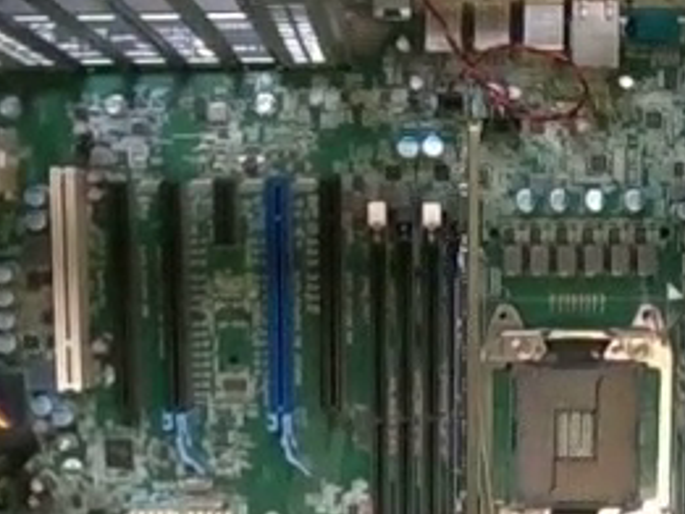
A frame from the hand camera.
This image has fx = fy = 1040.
What's the camera depth reading for the surface at (19,27) in centimeters? Round it. Write numbers in words. Thirty-five centimetres
what is distance of the surface at (520,229) to the camera
Use centimeters. Round it. Write numbers in words. Forty centimetres
Could you tell me how far apart the surface at (631,510) and the surface at (675,161) really are in centimeters? Round it. Write numbers in words. Fourteen centimetres
Where along the depth axis is the surface at (460,153), counting from the camera in centimeters? Round it. Write numbers in words. Forty-one centimetres
Distance from the surface at (19,27) to the surface at (460,153) in centimeters? Round it. Write numbers in words. Sixteen centimetres
How far is the surface at (434,339) from where the picture was taken in centimeters? Round it. Write numbers in words. Forty centimetres
Please tell me the depth of the surface at (562,218) as seen from the camera. Use centimeters. Round it. Write numbers in words. Forty centimetres
